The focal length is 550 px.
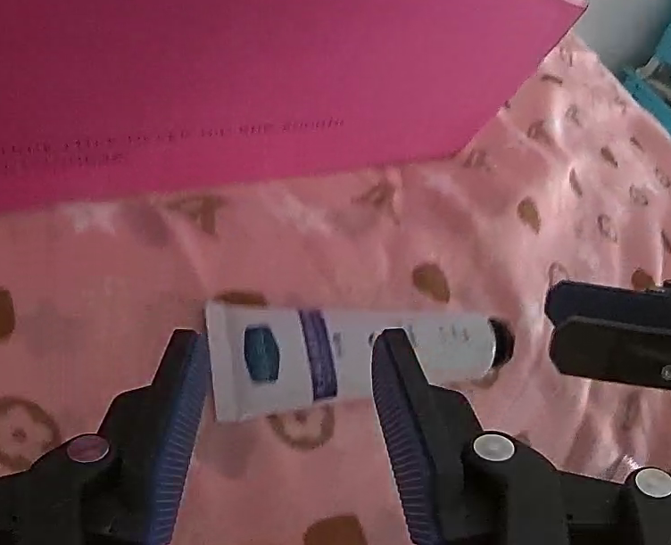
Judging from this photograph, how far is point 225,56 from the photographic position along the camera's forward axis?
0.452ft

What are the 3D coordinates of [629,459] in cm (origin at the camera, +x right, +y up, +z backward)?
(12.8, -8.4, -20.6)

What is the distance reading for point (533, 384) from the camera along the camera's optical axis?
0.209 metres

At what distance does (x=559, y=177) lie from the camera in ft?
0.965

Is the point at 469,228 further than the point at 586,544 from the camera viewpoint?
Yes

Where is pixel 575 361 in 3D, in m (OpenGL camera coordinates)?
(0.077, -0.030, -0.163)

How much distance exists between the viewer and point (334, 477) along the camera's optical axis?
15.5cm

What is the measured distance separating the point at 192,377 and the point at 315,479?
64mm

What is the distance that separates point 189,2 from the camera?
0.116 metres

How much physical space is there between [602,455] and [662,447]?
4.5 cm

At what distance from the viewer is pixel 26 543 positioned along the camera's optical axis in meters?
0.058

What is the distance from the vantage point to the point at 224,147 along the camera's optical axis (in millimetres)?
176

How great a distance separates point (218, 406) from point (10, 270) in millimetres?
73

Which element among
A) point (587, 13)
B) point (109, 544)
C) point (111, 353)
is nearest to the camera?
point (109, 544)

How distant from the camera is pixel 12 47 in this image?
0.331ft

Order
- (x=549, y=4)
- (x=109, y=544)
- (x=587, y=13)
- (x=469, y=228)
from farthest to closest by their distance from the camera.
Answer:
(x=587, y=13)
(x=469, y=228)
(x=549, y=4)
(x=109, y=544)

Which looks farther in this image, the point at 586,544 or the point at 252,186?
the point at 252,186

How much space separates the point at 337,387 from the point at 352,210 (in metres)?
0.085

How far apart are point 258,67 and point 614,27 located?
31.83 inches

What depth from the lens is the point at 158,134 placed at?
0.508ft

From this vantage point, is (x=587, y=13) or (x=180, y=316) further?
(x=587, y=13)

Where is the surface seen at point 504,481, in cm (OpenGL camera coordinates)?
(2.5, -3.1, -7.5)

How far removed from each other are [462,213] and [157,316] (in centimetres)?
14.5
